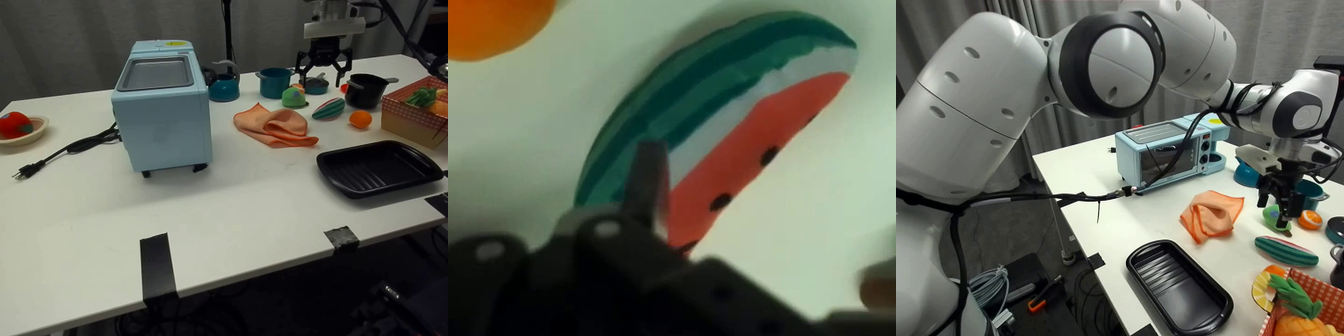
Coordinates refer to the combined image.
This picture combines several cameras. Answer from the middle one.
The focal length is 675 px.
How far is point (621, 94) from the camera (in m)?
0.260
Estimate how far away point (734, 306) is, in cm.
8.9
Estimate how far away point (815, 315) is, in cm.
27.4
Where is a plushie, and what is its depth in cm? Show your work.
Location: (713, 113)
Endpoints: (655, 67), (762, 168)
Apparent span = sqrt((762 - 655)^2 + (168 - 67)^2) = 147 px
True span: about 4.9 cm
Distance from the camera = focal length * true span / apparent span = 675 * 4.9 / 147 = 22.5 cm
